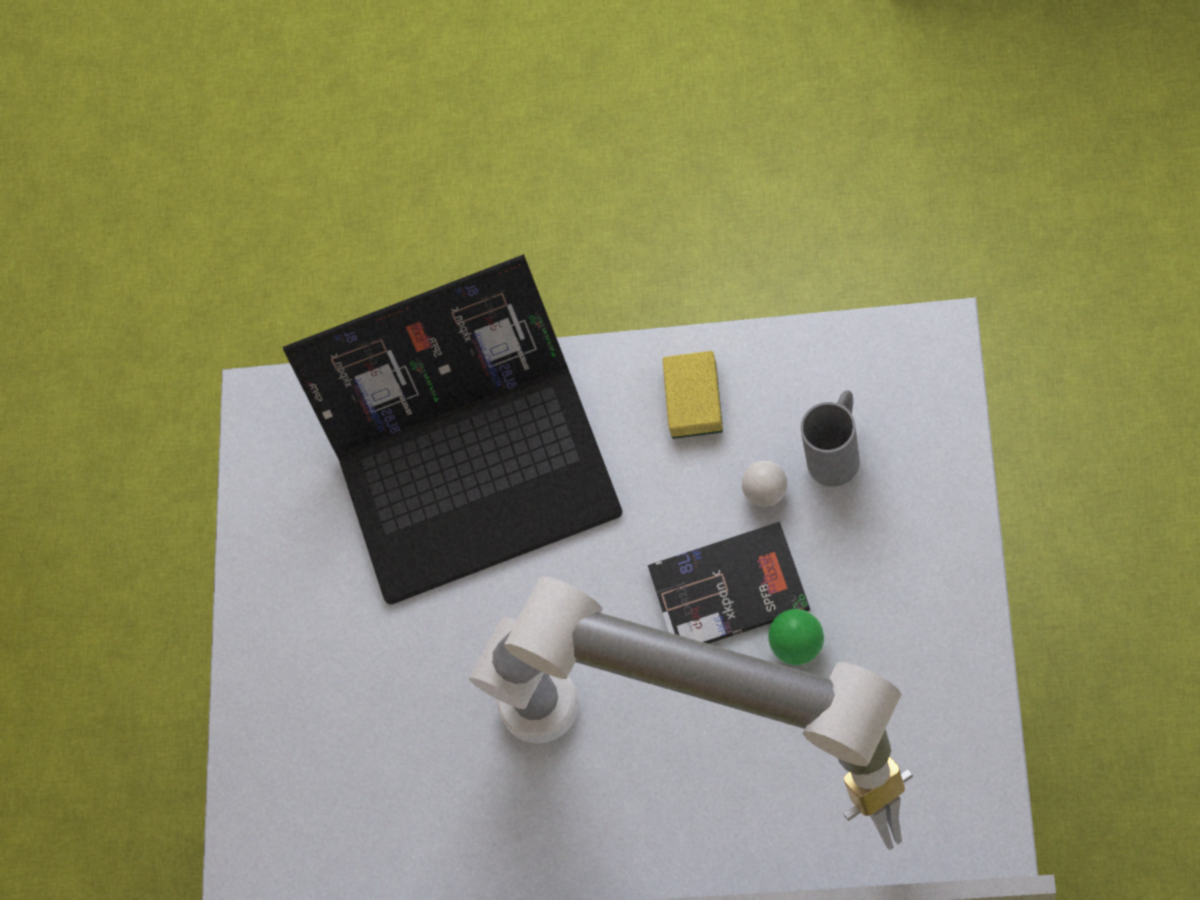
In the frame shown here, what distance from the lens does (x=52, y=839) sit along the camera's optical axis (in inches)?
137.22

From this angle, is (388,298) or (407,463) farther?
(388,298)

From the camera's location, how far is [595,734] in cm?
271.9

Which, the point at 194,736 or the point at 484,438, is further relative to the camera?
the point at 194,736

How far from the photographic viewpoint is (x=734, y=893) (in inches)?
103.13

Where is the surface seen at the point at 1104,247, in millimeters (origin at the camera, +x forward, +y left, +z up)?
(3595, -805, 323)

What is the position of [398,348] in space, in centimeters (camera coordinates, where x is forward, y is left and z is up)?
(280.9, 25.1, 12.7)

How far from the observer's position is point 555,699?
269.4cm

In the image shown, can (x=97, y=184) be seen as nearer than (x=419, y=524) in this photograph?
No

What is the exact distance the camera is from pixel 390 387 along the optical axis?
2.845 meters

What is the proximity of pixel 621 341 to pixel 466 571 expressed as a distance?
36.6 centimetres

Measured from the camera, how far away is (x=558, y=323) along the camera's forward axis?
12.118 feet

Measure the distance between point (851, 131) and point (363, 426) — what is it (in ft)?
4.058

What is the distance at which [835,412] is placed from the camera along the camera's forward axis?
107.69 inches

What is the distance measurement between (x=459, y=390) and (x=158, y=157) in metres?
1.294

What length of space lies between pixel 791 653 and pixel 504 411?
0.506 m

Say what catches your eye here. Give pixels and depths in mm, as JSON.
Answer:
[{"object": "sponge", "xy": [692, 394], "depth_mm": 2835}, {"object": "mug", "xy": [831, 441], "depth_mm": 2813}]

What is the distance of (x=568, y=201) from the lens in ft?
12.397
